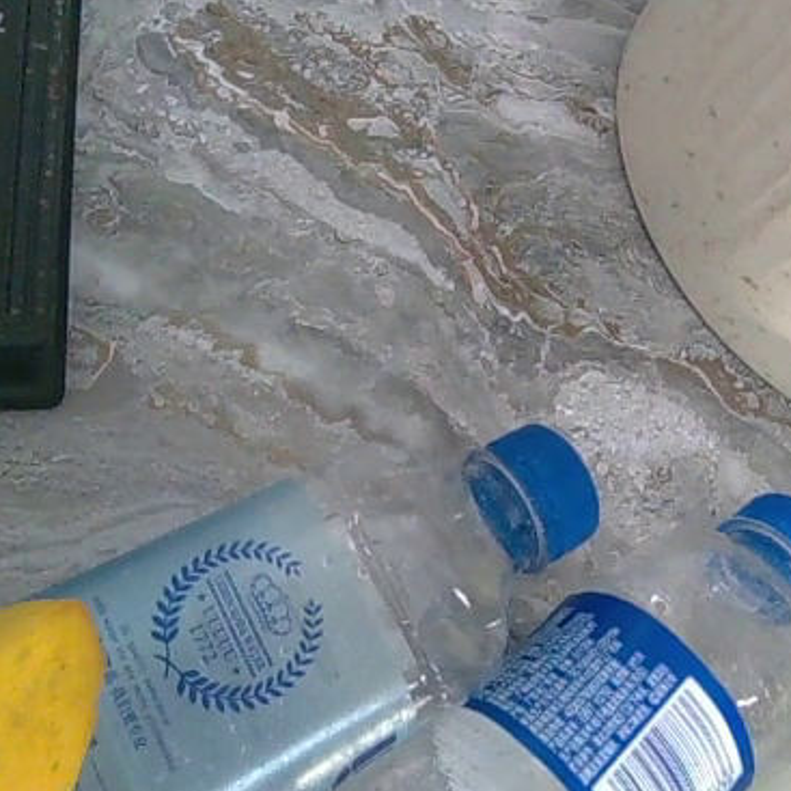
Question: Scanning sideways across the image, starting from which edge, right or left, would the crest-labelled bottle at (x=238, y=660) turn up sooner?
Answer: Left.

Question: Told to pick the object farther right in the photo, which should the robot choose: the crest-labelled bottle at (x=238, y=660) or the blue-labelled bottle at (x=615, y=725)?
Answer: The blue-labelled bottle.

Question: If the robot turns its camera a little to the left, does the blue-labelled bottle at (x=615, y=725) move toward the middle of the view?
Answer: No.

